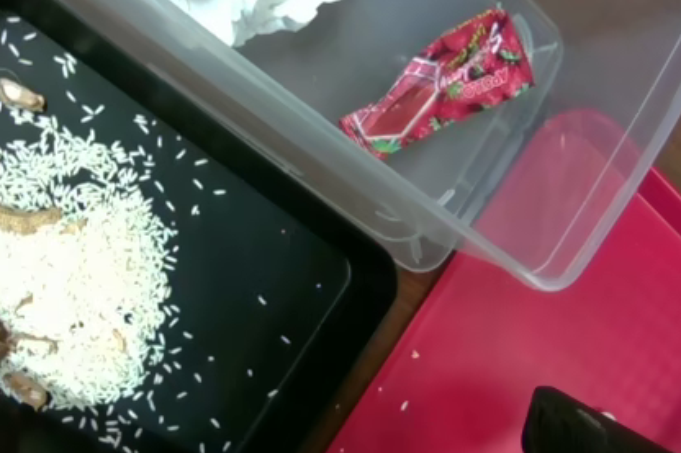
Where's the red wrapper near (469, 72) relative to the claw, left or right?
right
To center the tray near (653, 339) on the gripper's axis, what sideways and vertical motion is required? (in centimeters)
29.2 right, 18.0 down
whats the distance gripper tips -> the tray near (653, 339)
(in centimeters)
42.5
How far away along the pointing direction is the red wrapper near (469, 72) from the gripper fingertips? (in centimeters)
25.7
